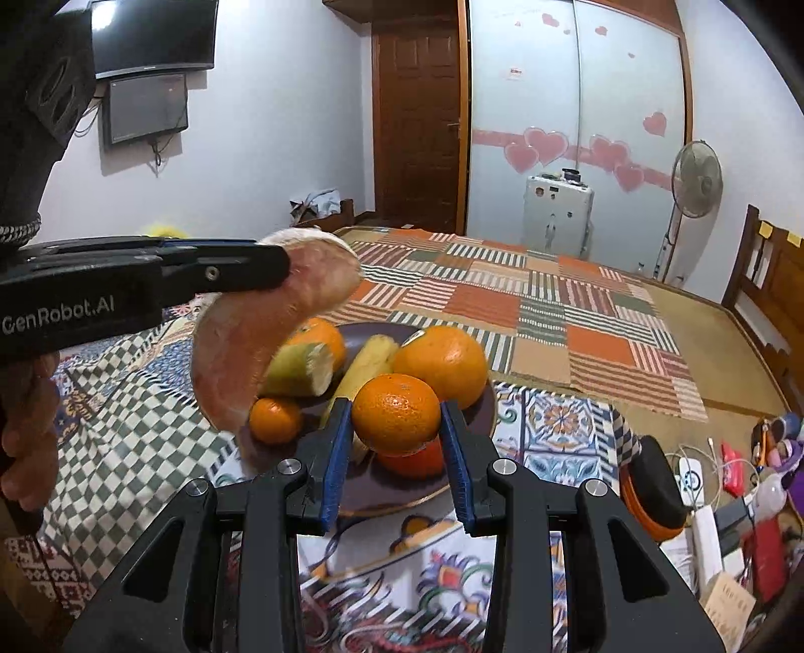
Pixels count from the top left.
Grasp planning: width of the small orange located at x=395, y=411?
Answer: Roughly 3.2 cm
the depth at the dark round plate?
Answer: Roughly 16.8 cm
